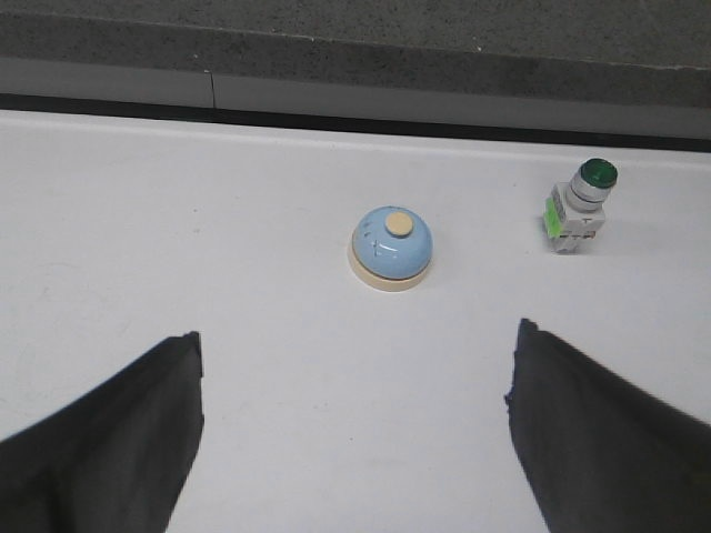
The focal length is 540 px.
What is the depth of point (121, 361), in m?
0.349
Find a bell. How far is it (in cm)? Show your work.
Pixel: (390, 248)
Edges: (377, 288), (404, 208)
Apparent span = sqrt((404 - 377)^2 + (288 - 208)^2) = 84 px
True span: about 6.1 cm
Distance = focal length * true span / apparent span = 540 * 6.1 / 84 = 39.2 cm
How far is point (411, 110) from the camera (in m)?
0.483
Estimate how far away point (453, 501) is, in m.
0.324
